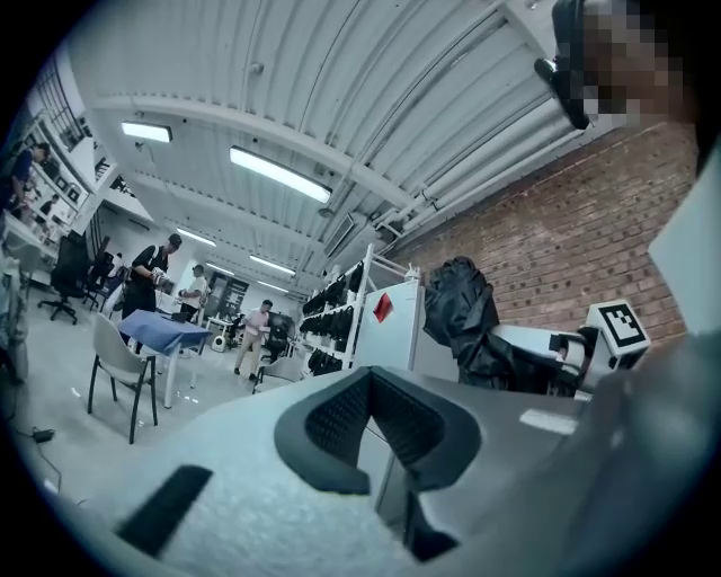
What is the distance between the camera and the open rack near (334, 302)? Answer: Approximately 196.7cm
Seen from the camera, which is farther off, pixel (359, 267) or pixel (365, 345)? Answer: Pixel (359, 267)
For this image, is the white cabinet near (389, 326) less than 40cm away from the camera? (Y/N) Answer: N
